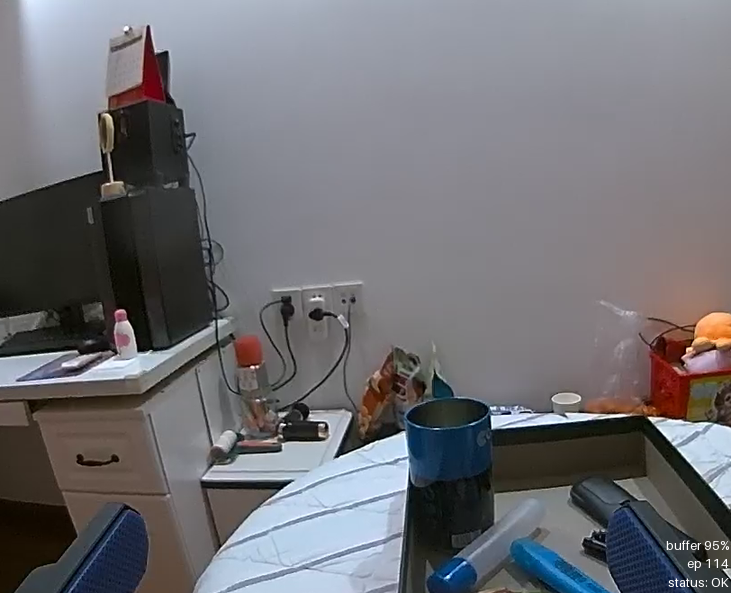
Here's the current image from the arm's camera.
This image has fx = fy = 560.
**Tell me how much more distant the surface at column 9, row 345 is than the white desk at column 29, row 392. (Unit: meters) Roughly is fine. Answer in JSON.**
{"estimate_m": 0.3}

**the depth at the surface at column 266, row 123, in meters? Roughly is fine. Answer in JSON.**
{"estimate_m": 1.4}

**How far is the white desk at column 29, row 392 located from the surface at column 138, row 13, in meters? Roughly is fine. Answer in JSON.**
{"estimate_m": 1.1}

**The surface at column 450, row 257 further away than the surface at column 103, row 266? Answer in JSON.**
{"estimate": true}

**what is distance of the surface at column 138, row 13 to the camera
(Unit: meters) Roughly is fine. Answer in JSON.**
{"estimate_m": 1.4}

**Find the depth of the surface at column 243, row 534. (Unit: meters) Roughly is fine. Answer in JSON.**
{"estimate_m": 0.4}

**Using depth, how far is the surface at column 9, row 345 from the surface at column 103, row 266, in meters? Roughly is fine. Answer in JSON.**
{"estimate_m": 0.5}

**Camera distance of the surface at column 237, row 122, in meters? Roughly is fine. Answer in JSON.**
{"estimate_m": 1.4}

